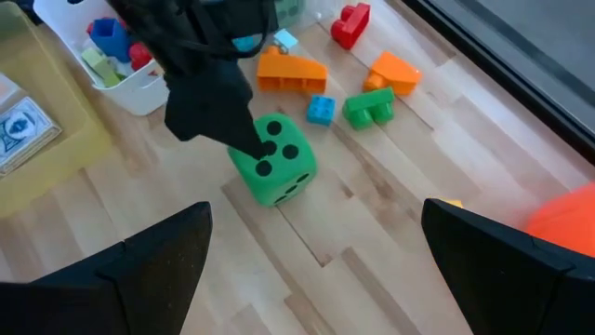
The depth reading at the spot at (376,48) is 46 cm.
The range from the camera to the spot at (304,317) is 34 cm.
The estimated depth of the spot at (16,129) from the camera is 40 cm.
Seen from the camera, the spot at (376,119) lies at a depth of 40 cm.
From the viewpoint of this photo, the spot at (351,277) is 35 cm away.
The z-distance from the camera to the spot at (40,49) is 46 cm.
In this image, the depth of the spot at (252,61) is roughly 45 cm.
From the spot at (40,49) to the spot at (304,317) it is 54 cm.
